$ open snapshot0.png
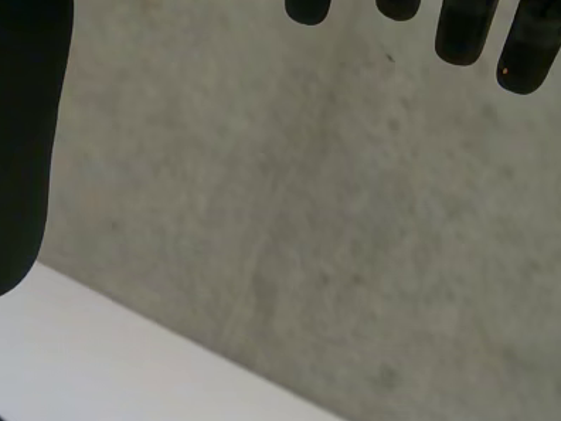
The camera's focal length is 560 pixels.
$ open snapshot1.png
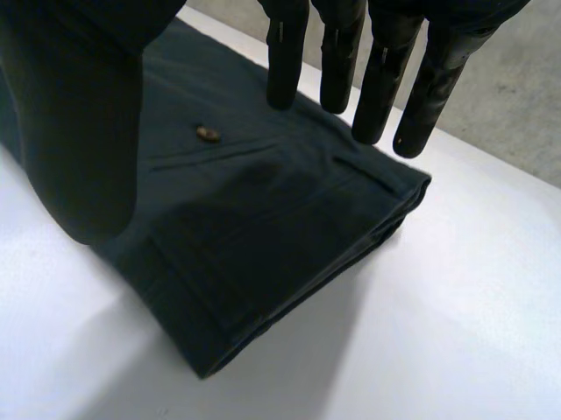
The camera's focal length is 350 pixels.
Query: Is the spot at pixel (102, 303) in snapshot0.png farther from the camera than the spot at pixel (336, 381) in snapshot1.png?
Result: yep
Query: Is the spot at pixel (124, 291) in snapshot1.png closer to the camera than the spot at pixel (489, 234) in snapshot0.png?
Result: yep
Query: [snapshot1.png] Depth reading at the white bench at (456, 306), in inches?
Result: 8.9 inches
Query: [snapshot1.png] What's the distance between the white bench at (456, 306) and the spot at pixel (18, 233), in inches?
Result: 10.0 inches
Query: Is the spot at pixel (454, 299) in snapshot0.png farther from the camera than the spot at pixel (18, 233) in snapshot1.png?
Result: yep
